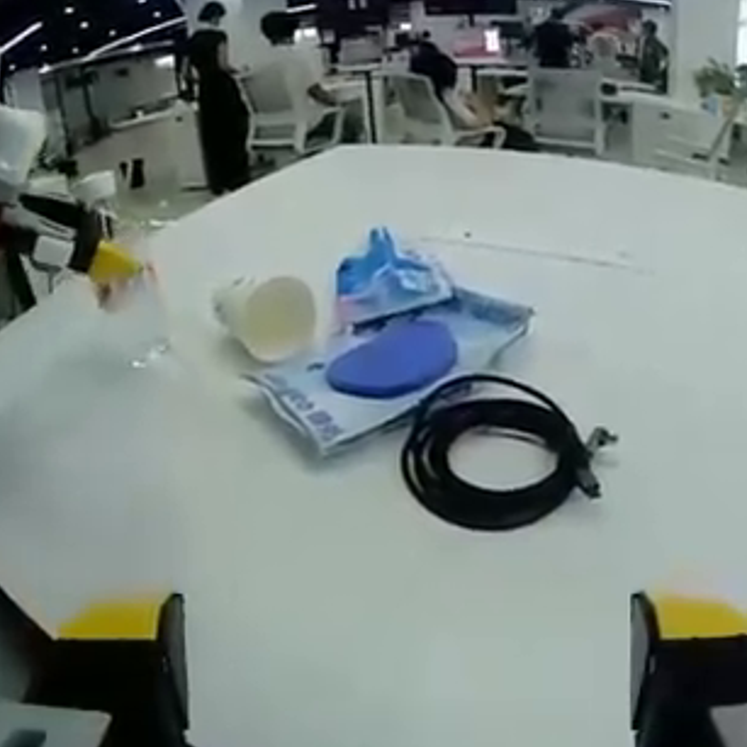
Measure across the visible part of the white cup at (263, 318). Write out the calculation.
Actual size ≈ 8.3 cm
Edge pixels: (217, 318), (315, 318)
Size in pixels = 315 − 217 = 98 px
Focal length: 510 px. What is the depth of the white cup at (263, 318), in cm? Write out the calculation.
Depth = focal length × actual size / size in pixels = 510 × 8.3 / 98 = 43.2 cm
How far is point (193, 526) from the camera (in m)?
0.280
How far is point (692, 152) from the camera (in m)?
2.459
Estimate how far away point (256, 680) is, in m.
0.202
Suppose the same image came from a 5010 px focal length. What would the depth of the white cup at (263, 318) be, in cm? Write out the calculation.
Depth = focal length × actual size / size in pixels = 5010 × 8.3 / 98 = 424.3 cm
